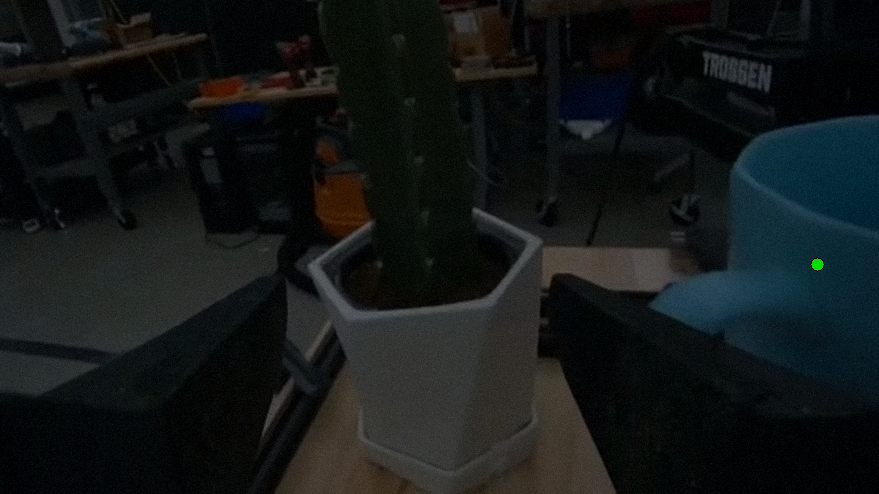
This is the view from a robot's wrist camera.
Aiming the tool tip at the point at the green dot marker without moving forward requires 2.8 inches to the right and 0.5 inches up.
